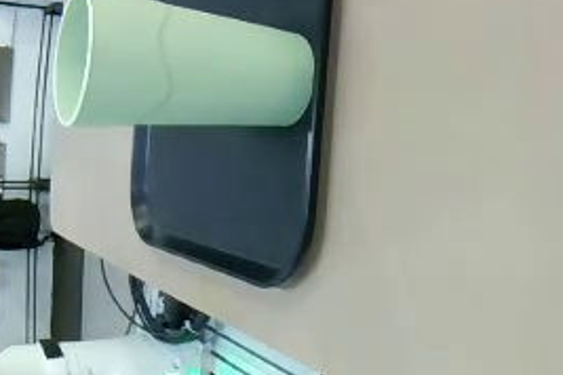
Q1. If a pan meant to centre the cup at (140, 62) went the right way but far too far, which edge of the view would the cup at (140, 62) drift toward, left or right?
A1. right

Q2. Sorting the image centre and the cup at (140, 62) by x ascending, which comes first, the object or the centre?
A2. the object

